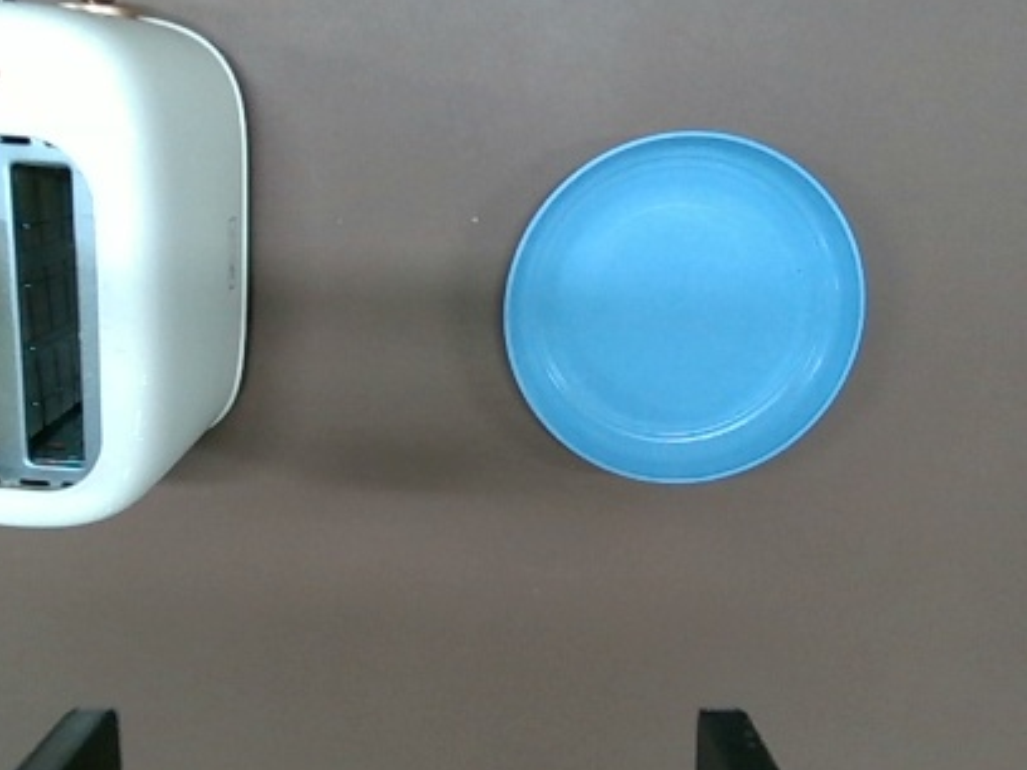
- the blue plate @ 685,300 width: 19.8 centimeters.
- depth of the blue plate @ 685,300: 55.4 centimeters.
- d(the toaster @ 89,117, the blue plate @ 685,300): 32.8 centimeters.
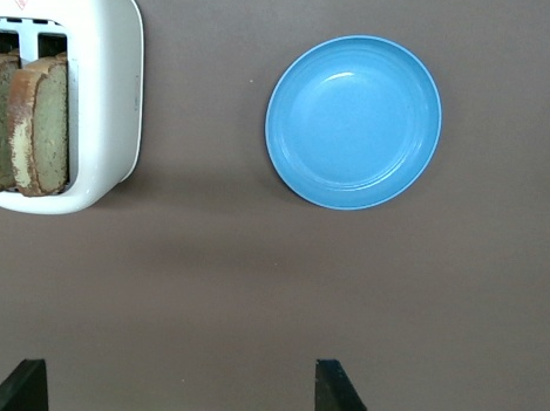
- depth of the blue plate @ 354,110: 53.0 centimeters.
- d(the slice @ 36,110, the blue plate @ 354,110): 35.7 centimeters.
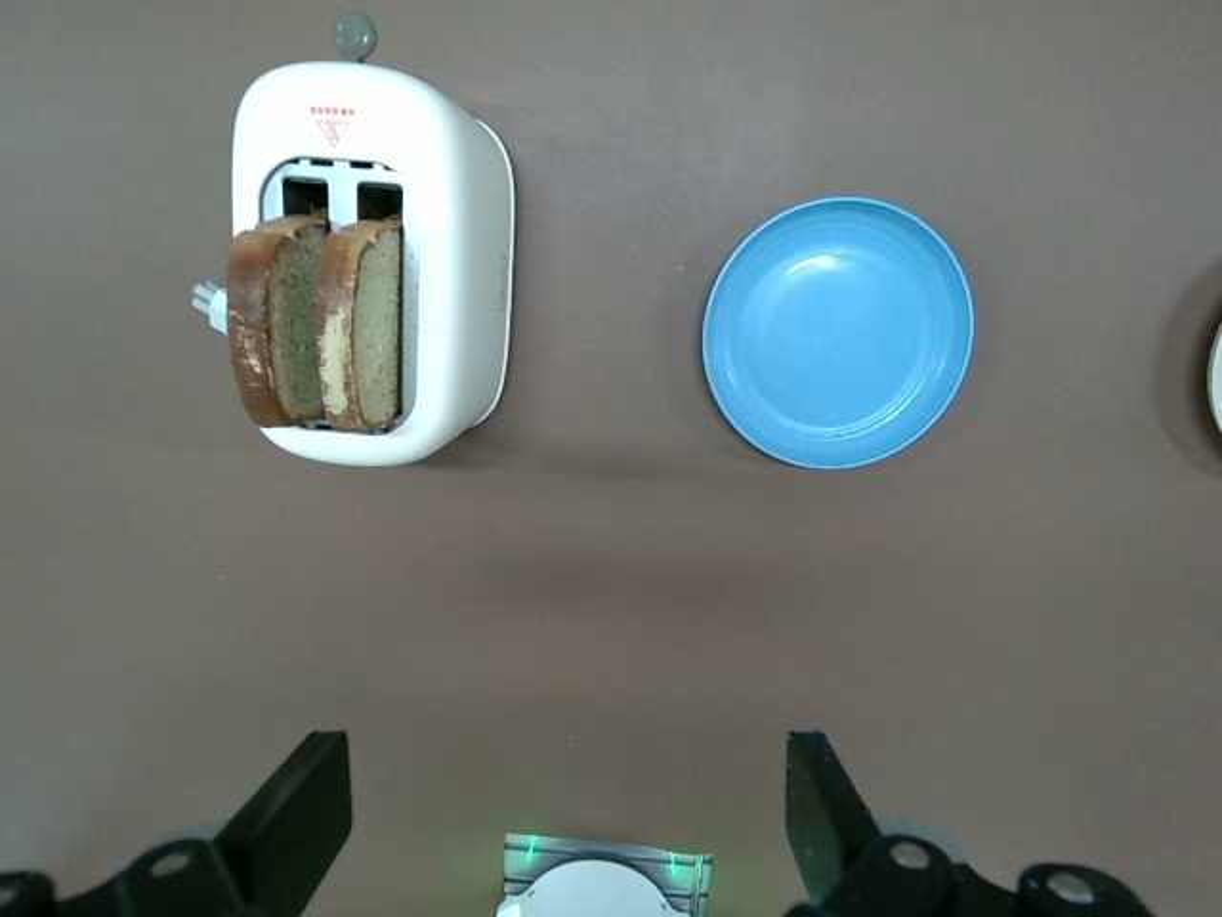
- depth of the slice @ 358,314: 35.7 centimeters.
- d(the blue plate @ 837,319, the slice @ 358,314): 35.7 centimeters.
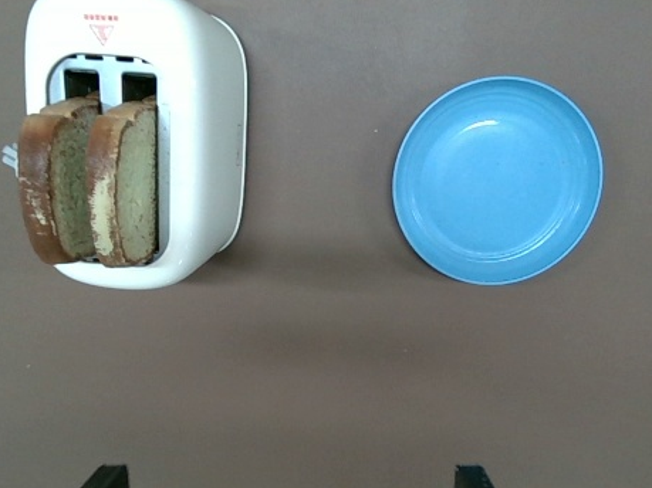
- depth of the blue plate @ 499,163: 53.6 centimeters.
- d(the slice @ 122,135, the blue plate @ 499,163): 35.5 centimeters.
